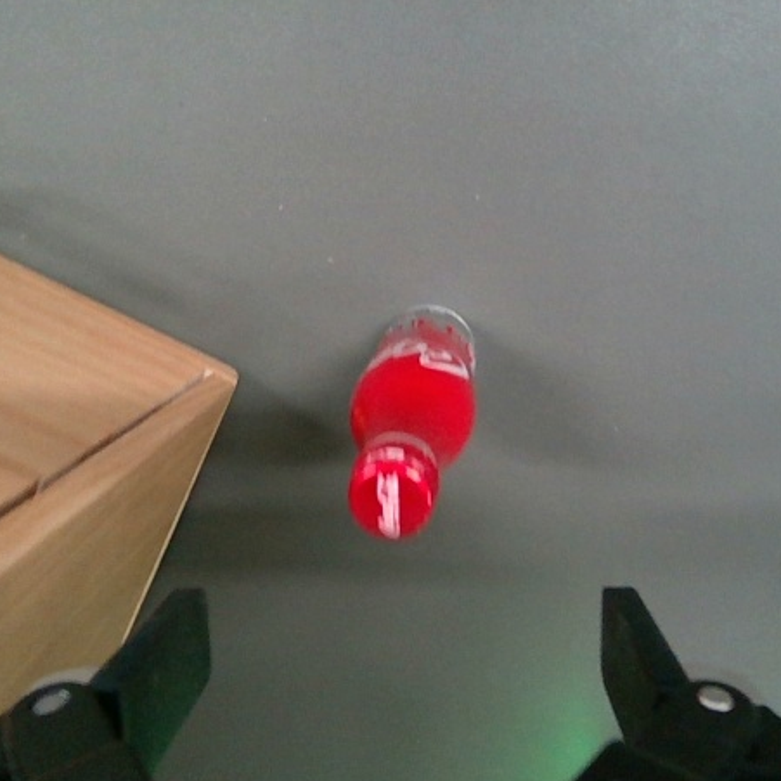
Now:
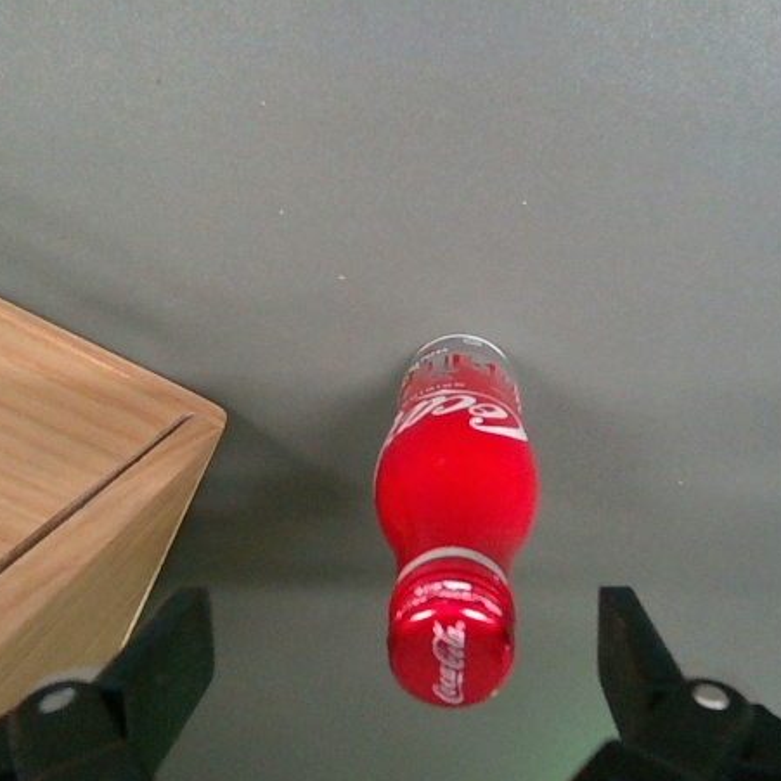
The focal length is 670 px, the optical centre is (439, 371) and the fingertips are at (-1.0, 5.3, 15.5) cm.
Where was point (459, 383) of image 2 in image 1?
[419, 337]
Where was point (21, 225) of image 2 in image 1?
[70, 221]
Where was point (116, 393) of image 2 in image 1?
[150, 354]
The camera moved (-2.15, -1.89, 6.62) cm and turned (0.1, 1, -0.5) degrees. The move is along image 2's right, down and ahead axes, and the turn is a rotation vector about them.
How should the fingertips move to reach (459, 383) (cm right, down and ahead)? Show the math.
Match in image 1: (419, 337)
Lens distortion: small
Corrected for the turn = (419, 337) rotated by (-0.1, -1, 0.5) degrees = (408, 338)
Parallax in x = 408 - 459 = -51 px
Pixels from centre = 408 - 439 = -31 px
Depth = (focal length × move right - pixels from centre × move ahead) / parallax = (670 × (-2.15) - (-31) × 6.62) / (-51) = (-1440.5 - (-205.22)) / (-51) = -1235.28 / (-51) = 24.2 cm
Right of the camera = (x - centre x) × depth / focal length = (459 - 439) × 24.2 / 670 = 0.7 cm
Down from the camera = (y - centre y) × depth / focal length = (383 - 371) × 24.2 / 670 = 0.4 cm
Offset = (right, down, depth) - fingertips = (0.7, 0.4, 24.2) - (-1.0, 5.3, 15.5) = (1.7, -4.9, 8.7) cm
Between the fingers? no
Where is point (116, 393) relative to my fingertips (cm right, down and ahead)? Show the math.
Match in image 1: (150, 354)
Lens distortion: small
Corrected for the turn = (150, 354) rotated by (-0.1, -1, 0.5) degrees = (136, 352)
Parallax in y = 352 - 393 = -41 px
Pixels from centre = 352 - 371 = -19 px
Depth = (focal length × move down - pixels from centre × move ahead) / parallax = (670 × (-1.89) - (-19) × 6.62) / (-41) = (-1266.3 - (-125.78)) / (-41) = -1140.52 / (-41) = 27.8 cm
Right of the camera = (x - centre x) × depth / focal length = (116 - 439) × 27.8 / 670 = -13.4 cm
Down from the camera = (y - centre y) × depth / focal length = (393 - 371) × 27.8 / 670 = 0.9 cm
Offset = (right, down, depth) - fingertips = (-13.4, 0.9, 27.8) - (-1.0, 5.3, 15.5) = (-12.4, -4.4, 12.3) cm
Between the fingers? no
